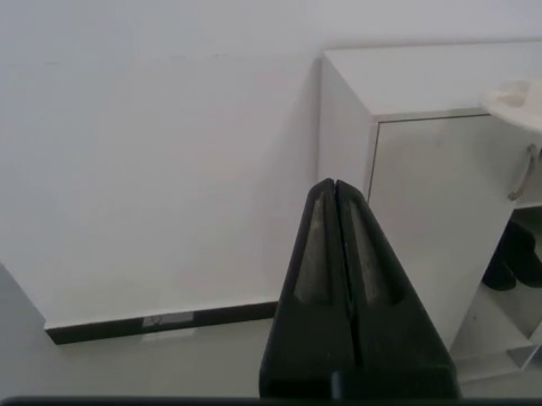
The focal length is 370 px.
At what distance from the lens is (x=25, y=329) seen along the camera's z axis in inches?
40.73

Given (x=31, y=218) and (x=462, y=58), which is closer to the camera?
(x=462, y=58)

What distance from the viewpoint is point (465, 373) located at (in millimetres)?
905

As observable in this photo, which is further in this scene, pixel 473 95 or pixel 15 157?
pixel 15 157

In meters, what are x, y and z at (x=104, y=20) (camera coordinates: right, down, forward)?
(-0.250, -0.276, 0.584)

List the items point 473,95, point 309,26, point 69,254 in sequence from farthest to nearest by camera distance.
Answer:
point 69,254
point 309,26
point 473,95

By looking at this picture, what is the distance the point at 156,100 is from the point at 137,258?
1.273 ft

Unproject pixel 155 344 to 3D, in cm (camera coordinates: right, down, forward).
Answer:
(-30.4, 37.5, 100.0)

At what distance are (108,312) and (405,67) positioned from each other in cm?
89.3

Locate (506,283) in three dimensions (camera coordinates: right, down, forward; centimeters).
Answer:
(48.8, 16.8, 72.3)

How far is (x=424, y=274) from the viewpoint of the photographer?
0.645m

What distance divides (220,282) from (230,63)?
0.552 m

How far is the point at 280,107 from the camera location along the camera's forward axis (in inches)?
27.64

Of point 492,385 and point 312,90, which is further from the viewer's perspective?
point 492,385

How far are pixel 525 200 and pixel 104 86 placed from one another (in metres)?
0.745

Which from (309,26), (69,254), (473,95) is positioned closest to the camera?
(473,95)

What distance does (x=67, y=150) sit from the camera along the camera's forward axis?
701 millimetres

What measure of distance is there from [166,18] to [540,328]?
101.5 centimetres

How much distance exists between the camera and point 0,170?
709 millimetres

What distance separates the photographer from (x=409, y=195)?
1.731ft

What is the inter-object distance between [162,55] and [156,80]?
0.043m

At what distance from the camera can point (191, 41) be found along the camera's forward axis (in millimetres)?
615

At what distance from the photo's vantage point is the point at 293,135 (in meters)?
0.740
